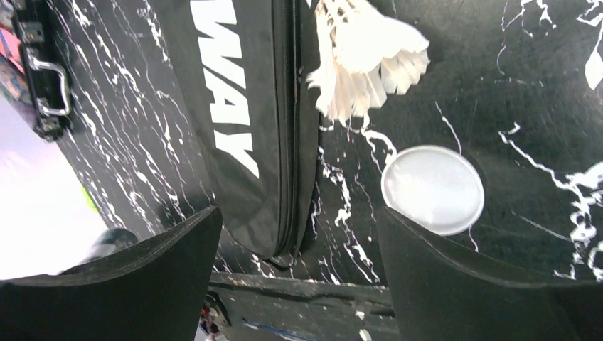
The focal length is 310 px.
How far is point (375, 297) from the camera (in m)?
0.293
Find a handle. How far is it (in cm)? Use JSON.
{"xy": [38, 65], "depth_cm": 44.8}
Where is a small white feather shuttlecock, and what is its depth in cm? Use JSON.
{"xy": [371, 46], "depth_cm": 14.5}
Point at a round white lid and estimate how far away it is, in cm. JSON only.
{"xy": [432, 187], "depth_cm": 20.9}
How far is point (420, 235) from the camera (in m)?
0.105
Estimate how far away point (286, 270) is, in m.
0.357
